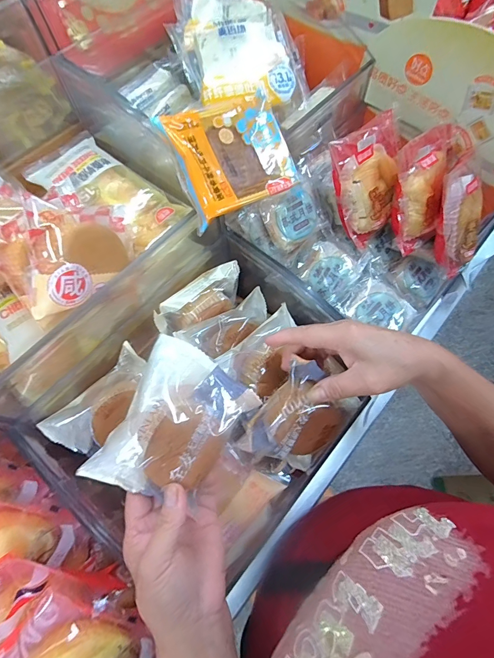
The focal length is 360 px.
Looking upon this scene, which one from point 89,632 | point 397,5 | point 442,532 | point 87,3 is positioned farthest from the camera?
point 87,3

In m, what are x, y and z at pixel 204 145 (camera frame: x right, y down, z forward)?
(-0.040, -0.175, 0.339)

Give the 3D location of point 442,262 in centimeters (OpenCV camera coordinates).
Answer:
(24.2, -8.3, 43.6)

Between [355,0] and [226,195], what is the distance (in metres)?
0.32

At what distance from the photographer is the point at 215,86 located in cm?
40.8

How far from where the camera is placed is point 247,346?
0.40 metres

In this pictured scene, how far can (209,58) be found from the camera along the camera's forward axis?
41.2 cm

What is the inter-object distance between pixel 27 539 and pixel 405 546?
11.42 inches

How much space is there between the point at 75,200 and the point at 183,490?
0.980ft

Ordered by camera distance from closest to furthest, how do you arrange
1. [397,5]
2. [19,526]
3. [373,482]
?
[19,526]
[397,5]
[373,482]

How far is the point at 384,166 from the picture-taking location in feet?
1.36

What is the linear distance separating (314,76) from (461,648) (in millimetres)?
645

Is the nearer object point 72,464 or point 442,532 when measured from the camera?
point 442,532

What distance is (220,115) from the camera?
34.8cm

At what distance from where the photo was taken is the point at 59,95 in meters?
0.44

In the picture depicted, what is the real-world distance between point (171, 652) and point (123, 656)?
0.05m

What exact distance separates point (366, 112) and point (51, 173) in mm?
435

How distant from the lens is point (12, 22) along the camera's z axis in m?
0.45

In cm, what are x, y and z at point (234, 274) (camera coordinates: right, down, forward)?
(-1.5, -6.6, 43.0)

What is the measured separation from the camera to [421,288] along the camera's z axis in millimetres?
468

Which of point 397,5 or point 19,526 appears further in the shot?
point 397,5

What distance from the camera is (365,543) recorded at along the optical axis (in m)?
0.25

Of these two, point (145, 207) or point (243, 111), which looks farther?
point (145, 207)
